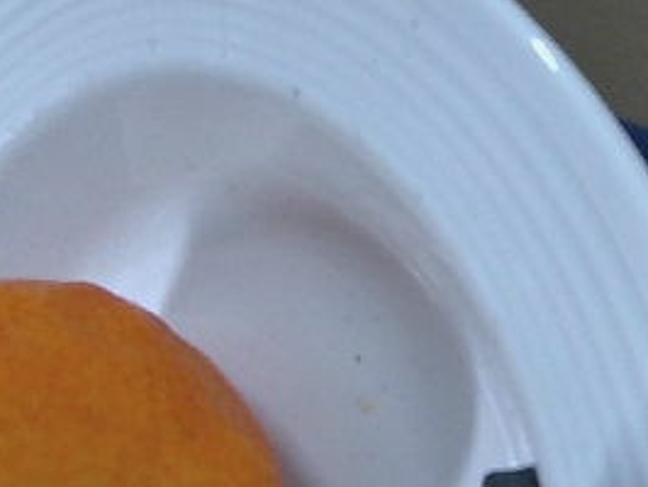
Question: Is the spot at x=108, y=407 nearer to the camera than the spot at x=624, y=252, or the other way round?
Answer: spot at x=624, y=252

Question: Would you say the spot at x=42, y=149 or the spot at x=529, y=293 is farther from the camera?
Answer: spot at x=42, y=149

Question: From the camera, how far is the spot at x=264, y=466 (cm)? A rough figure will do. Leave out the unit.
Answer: 18

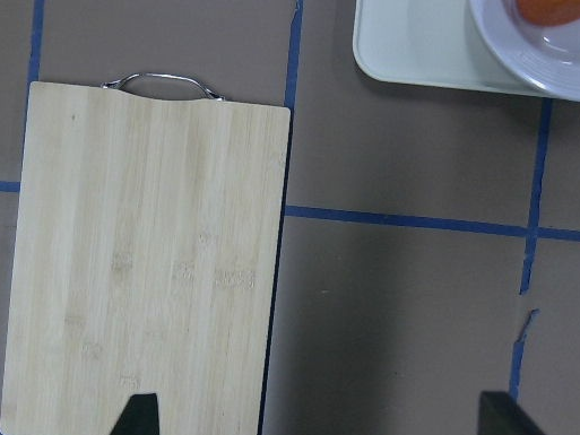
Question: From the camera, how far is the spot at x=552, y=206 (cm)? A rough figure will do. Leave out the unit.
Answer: 50

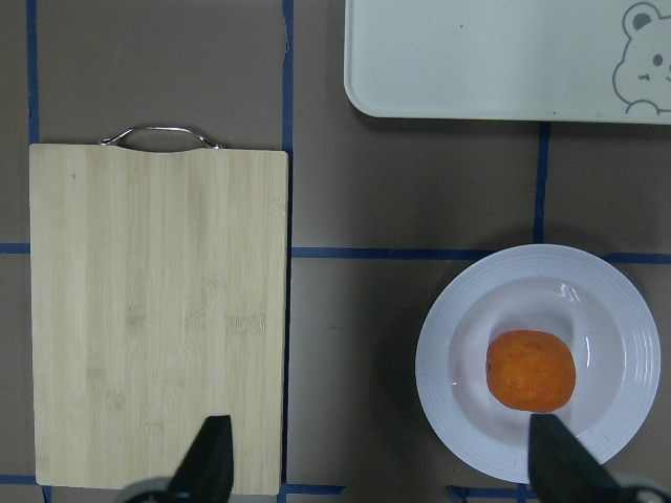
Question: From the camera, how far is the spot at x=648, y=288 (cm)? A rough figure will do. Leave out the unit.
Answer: 47

